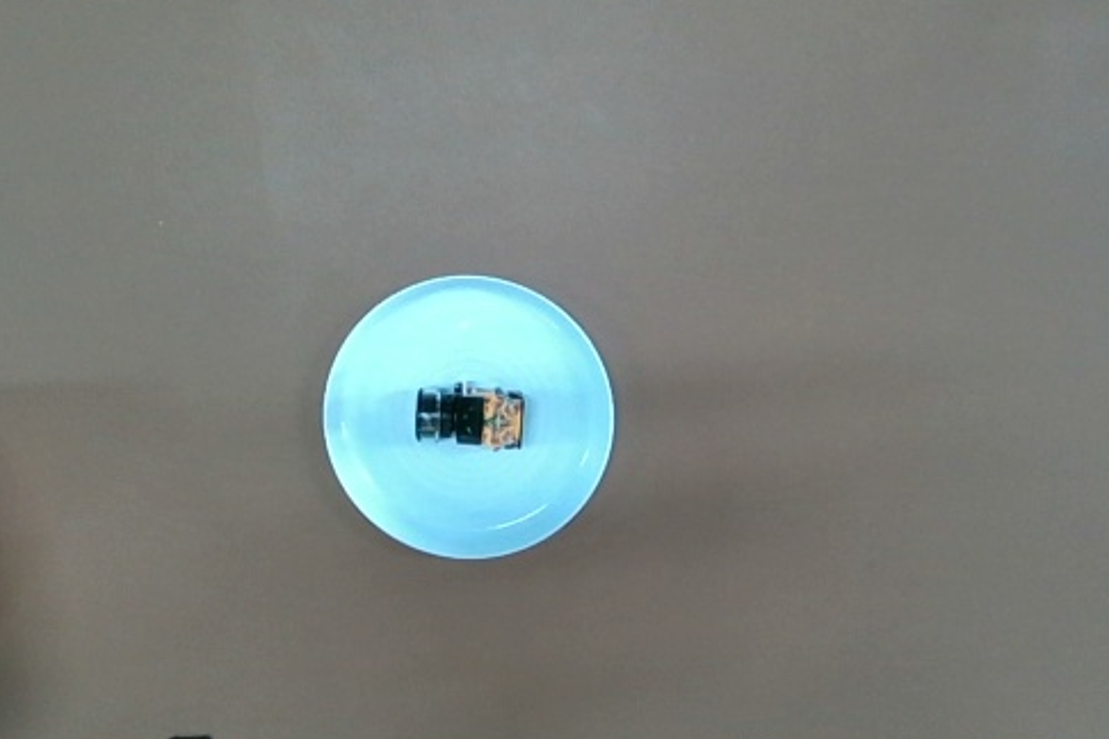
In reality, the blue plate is 0.184 m wide.
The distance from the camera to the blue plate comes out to 0.594 m.
